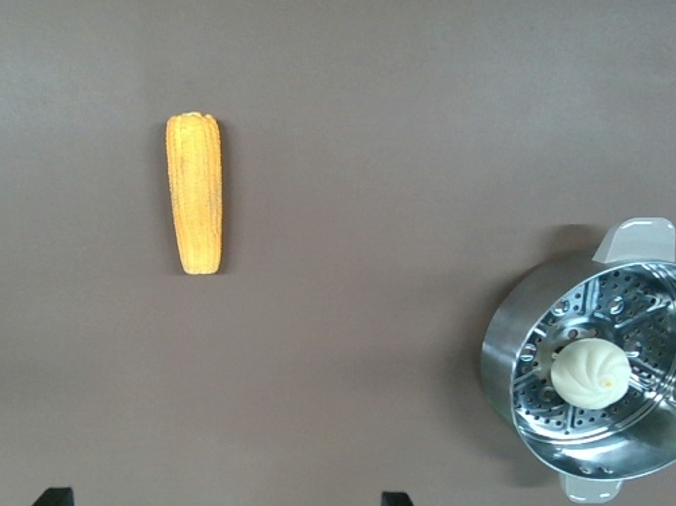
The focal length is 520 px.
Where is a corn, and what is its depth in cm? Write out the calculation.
Position in the image: (192, 144)
Edges: (191, 113), (199, 272)
Apparent size = √((199 - 191)² + (272 - 113)²) = 159 px
Real size ≈ 15.1 cm
Distance = focal length × real size / apparent size = 520 × 15.1 / 159 = 49.4 cm
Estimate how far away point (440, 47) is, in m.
0.501
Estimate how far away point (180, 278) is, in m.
0.563
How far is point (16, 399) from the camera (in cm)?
60.0
